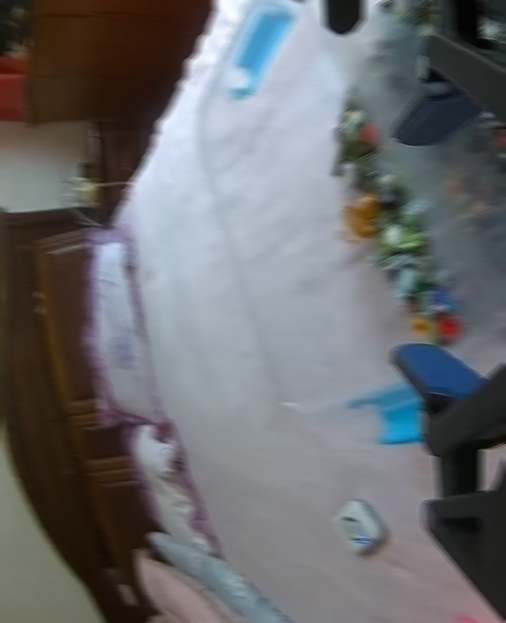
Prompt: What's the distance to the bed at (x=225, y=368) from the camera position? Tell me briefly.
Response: Somewhere near 851 mm.

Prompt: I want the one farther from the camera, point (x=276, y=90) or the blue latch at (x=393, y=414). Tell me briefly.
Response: Point (x=276, y=90) is further away.

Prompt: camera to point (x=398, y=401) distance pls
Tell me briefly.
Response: About 264 mm from the camera.

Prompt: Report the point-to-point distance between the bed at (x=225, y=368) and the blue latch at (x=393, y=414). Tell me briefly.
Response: Roughly 602 mm.

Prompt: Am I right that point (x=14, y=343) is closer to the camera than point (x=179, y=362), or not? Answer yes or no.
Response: no

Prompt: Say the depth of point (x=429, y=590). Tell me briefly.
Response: Around 413 mm.

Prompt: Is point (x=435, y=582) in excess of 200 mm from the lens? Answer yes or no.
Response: yes

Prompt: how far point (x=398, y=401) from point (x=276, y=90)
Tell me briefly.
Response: I'd say 414 mm.

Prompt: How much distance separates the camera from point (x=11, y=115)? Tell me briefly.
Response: Roughly 1832 mm from the viewpoint.

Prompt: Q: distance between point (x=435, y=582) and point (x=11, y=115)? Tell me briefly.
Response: About 2415 mm, straight-line.

